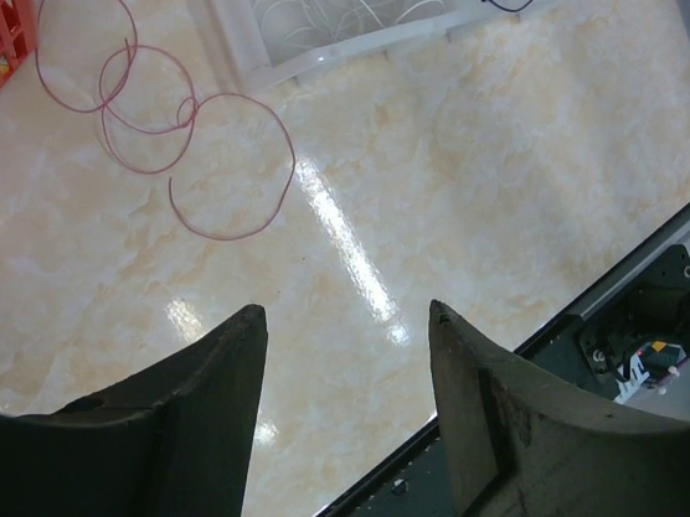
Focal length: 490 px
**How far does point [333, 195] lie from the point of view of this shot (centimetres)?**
42.4 cm.

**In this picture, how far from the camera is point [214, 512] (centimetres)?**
9.2 cm.

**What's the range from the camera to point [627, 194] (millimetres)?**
560 mm.

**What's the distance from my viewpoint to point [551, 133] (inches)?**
20.2 in.

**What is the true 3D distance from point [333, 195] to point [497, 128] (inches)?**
7.5 in.

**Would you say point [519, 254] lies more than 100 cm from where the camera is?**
No.

